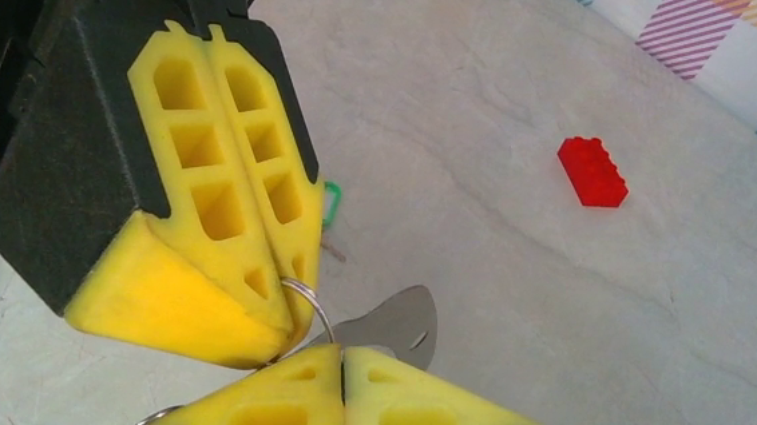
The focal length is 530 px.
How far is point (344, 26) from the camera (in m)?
0.586
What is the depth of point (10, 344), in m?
0.291
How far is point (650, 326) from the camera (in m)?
0.351
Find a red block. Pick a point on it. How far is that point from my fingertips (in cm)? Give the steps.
Where the fingertips would meet: at (343, 376), depth ≈ 9.3 cm
Red block: at (598, 183), depth ≈ 42.3 cm
Forward = object depth − fingertip depth = 42.3 − 9.3 = 33.0 cm
Right of the fingertips ≈ 21.2 cm
Down from the fingertips ≈ -3.1 cm
Total distance = √(forward² + right² + down²) = √(33.0² + 21.2² + (-3.1)²) = 39.3 cm
